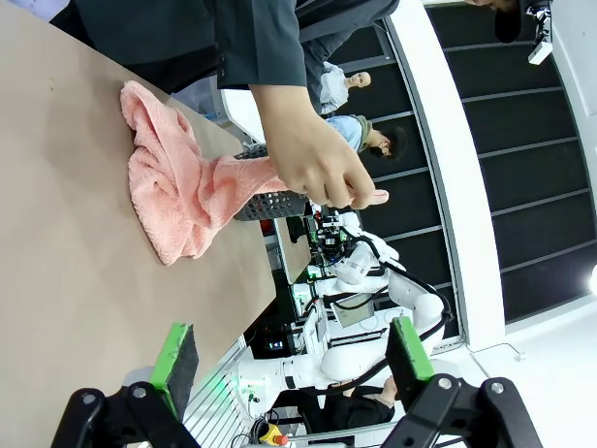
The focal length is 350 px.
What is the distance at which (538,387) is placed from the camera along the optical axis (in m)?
3.00

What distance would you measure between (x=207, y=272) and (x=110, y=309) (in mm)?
339

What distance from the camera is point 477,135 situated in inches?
174.63

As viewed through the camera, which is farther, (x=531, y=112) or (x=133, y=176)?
(x=531, y=112)

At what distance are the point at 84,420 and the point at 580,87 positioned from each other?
6.04 meters

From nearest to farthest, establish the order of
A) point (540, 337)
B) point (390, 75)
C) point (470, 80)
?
point (540, 337)
point (470, 80)
point (390, 75)

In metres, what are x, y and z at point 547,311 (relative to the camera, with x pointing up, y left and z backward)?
(-1.311, -3.791, -4.300)

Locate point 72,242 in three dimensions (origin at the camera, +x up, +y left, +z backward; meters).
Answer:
(-0.022, 0.276, -0.368)

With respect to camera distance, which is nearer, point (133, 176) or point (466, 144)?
point (133, 176)

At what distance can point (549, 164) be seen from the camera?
4.24 m

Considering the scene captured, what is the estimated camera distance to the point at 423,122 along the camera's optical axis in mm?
4716

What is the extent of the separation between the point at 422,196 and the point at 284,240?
10.747 feet

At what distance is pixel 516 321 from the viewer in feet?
14.52

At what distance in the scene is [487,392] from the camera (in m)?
0.10

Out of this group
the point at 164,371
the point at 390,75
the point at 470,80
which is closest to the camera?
the point at 164,371

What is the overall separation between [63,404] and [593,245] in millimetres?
6240

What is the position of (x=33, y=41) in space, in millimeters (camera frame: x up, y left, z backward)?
(241, 344, -319)

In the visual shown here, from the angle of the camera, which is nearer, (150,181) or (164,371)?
(164,371)

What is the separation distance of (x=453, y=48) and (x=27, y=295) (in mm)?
5573

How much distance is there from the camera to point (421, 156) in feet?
15.97

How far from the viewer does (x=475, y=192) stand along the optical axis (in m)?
4.44

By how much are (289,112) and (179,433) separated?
381mm

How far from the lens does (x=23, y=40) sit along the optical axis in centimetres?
30.1
